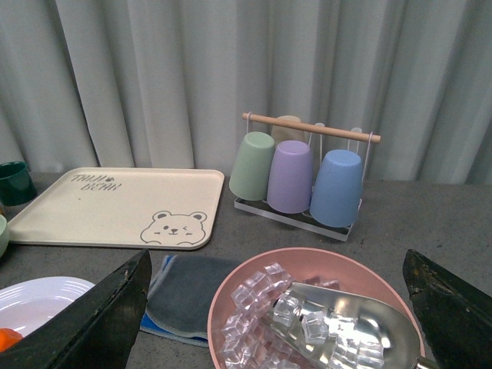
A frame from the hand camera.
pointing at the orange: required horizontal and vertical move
Left 26.2 cm, down 23.4 cm
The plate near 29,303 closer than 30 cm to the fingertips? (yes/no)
No
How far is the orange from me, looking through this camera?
32.9 cm
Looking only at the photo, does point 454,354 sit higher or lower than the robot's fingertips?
Lower
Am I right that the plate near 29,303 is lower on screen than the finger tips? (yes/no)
Yes
